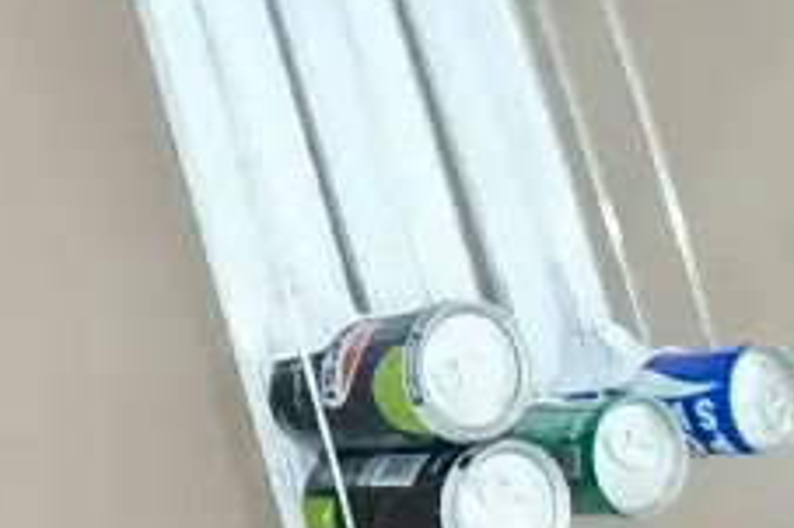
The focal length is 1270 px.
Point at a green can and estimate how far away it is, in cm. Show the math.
Position in the image: (624, 452)
Endpoints: (601, 400), (601, 512)
Size in the image = 512 - 400 = 112 px
Actual size: about 4.6 cm
Distance from the camera = focal length * actual size / size in the image = 1270 * 4.6 / 112 = 52.2 cm
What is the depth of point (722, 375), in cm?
54.1
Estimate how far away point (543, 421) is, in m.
0.552
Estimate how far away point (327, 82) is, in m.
0.635
